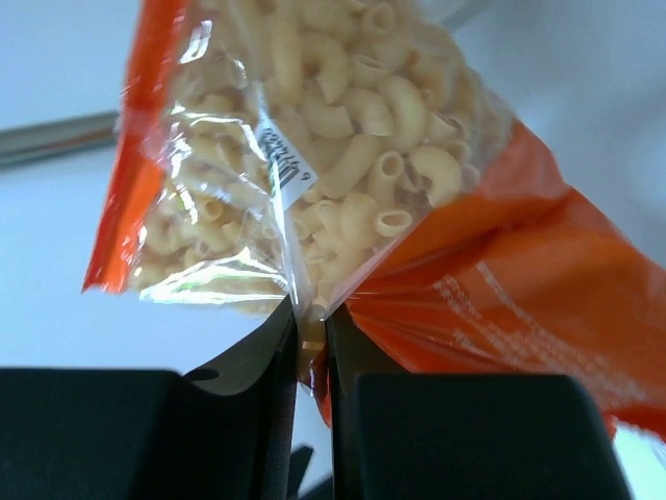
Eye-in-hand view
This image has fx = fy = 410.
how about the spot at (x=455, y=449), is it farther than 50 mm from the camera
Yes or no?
No.
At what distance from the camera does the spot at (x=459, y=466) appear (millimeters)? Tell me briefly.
It's 30 mm away.
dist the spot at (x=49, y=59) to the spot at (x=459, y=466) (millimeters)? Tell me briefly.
~349 mm
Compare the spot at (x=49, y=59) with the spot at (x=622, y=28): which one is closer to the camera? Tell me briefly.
I'd say the spot at (x=622, y=28).
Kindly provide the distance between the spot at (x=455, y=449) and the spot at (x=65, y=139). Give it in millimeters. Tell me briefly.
Roughly 310 mm.
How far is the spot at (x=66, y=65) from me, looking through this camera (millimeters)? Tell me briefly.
Close to 276 mm.
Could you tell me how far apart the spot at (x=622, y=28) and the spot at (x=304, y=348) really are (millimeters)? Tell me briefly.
The distance is about 227 mm.
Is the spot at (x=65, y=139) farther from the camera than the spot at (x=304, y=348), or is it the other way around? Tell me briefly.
Probably the spot at (x=65, y=139).
